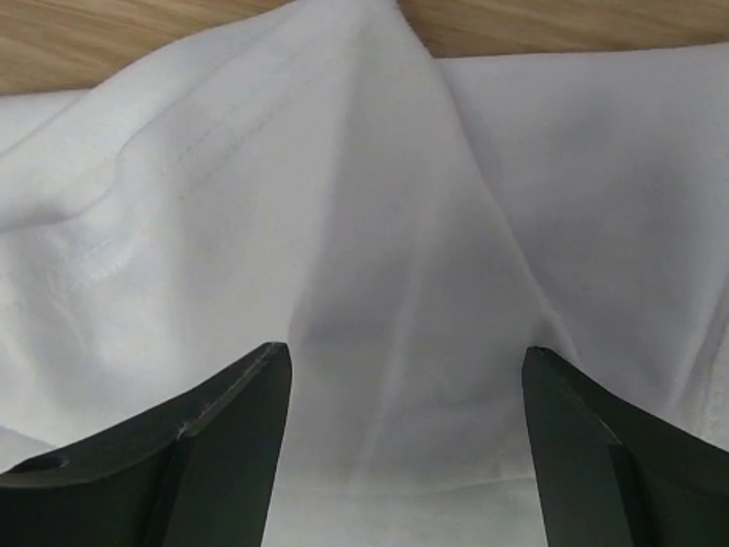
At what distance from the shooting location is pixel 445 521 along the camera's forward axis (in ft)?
0.57

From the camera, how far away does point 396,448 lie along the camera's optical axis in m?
0.17

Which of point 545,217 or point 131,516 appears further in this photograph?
point 545,217

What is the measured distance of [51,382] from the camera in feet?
0.63

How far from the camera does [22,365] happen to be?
0.634 ft

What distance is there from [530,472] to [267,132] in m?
0.11

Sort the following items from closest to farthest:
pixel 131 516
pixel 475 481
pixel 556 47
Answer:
pixel 131 516, pixel 556 47, pixel 475 481

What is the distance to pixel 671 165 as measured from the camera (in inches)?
5.30

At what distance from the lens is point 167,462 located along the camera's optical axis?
0.265 feet

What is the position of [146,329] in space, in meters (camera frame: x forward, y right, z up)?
(0.183, -0.063, -0.016)

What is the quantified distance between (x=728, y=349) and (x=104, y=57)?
175mm

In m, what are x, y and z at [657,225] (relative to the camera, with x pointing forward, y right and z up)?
(0.139, 0.069, 0.011)

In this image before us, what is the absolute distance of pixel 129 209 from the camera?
0.18 metres

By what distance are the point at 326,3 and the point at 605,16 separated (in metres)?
0.07

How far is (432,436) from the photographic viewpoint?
0.17 meters

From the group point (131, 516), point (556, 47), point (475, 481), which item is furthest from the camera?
point (475, 481)

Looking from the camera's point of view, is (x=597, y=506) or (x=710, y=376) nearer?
(x=597, y=506)

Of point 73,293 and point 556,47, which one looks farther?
point 73,293

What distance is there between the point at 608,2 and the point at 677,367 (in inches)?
3.40

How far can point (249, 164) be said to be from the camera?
0.17m

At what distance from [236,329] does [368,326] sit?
0.04 m

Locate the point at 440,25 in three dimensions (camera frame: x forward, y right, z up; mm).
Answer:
(145, 18, 58)

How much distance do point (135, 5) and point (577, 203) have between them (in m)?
0.12
